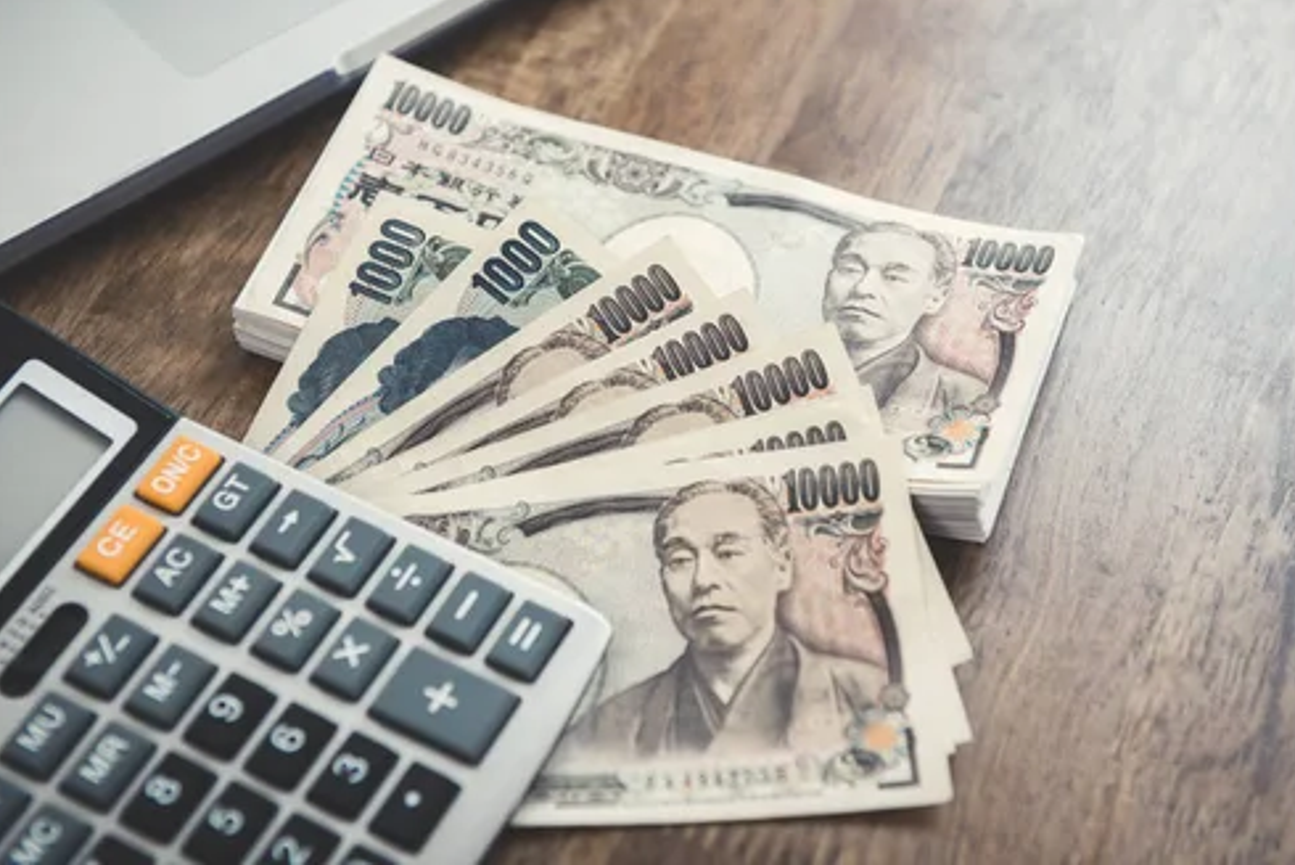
| the 10000 yen note seen at <796, 260> long side | 15.4 centimetres |
| est. distance the calculator button seen at <445, 707> to the 10000 yen note seen at <796, 260> | 13.5 centimetres |
| which nearer the calculator button seen at <445, 707> or the 10000 yen note seen at <796, 260> | The calculator button |
